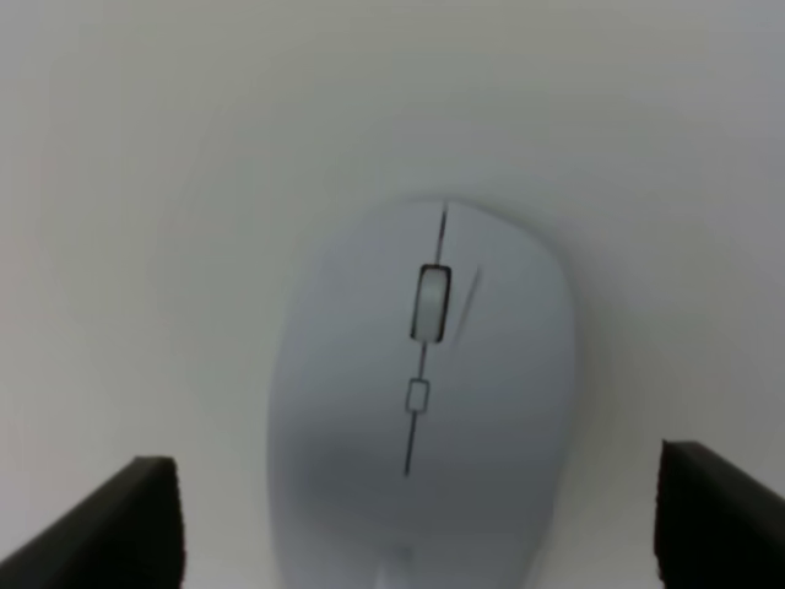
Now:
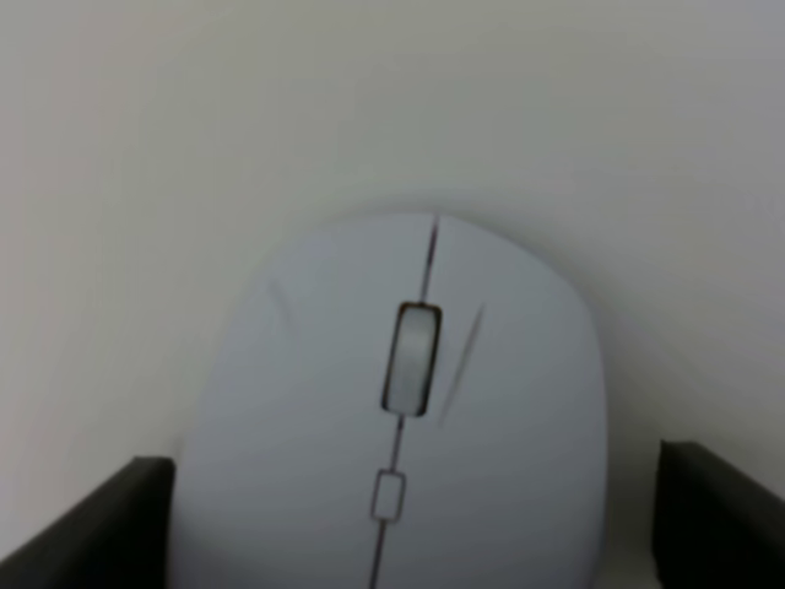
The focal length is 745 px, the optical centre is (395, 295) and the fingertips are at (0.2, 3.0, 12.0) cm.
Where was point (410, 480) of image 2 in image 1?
[432, 384]
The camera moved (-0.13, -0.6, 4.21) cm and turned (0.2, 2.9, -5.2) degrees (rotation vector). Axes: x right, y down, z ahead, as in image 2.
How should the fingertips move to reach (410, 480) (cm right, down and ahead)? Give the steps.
In image 1: (432, 384)
Lens distortion: small
With the camera's turn undone = (432, 384) rotated by (-0.2, -2.9, 5.2) degrees = (386, 388)
Parallax in y = 388 - 480 = -92 px
Pixels from centre = 388 - 295 = 93 px
Depth = (focal length * move down - pixels from centre * move ahead) / parallax = (745 * (-0.6) - 93 * 4.21) / (-92) = (-447 - 391.53) / (-92) = -838.53 / (-92) = 9.1 cm
Right of the camera = (x - centre x) * depth / focal length = (410 - 395) * 9.1 / 745 = 0.2 cm
Down from the camera = (y - centre y) * depth / focal length = (480 - 295) * 9.1 / 745 = 2.3 cm
From the fingertips = (right, down, depth) - fingertips = (0.2, 2.3, 9.1) - (0.2, 3.0, 12.0) = (0.0, -0.7, -2.9) cm
Between the fingers? maybe
